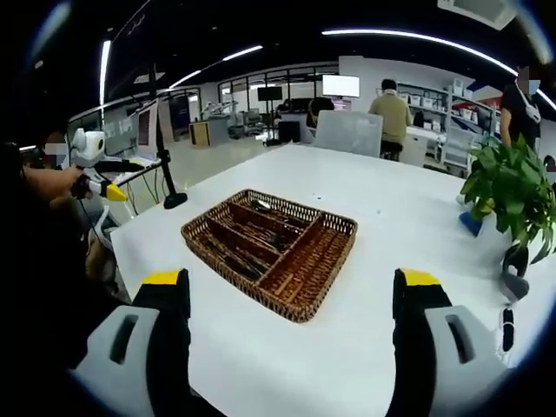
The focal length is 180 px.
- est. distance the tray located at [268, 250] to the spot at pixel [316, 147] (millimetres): 1030
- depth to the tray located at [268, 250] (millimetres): 344
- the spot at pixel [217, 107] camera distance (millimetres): 5253
